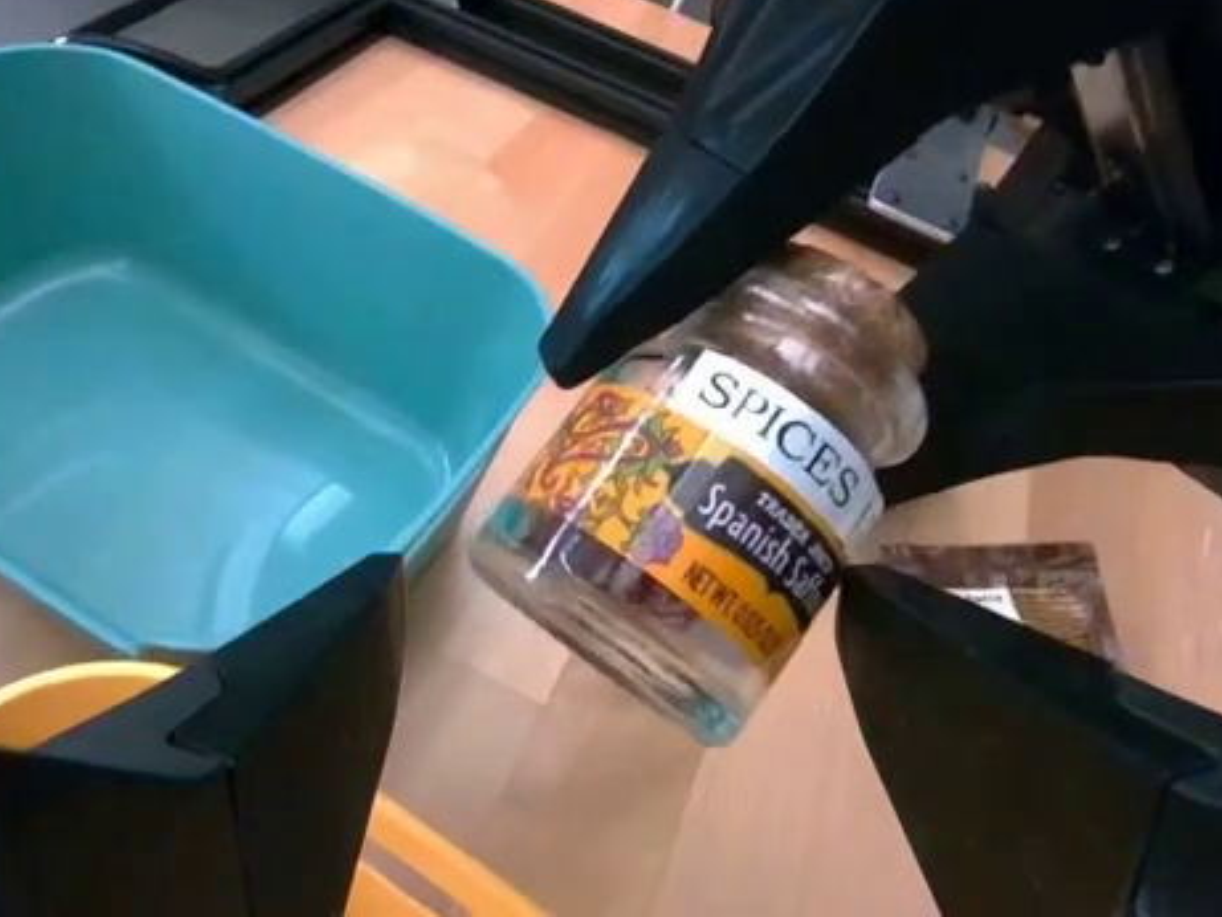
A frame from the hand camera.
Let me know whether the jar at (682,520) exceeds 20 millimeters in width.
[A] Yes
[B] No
A
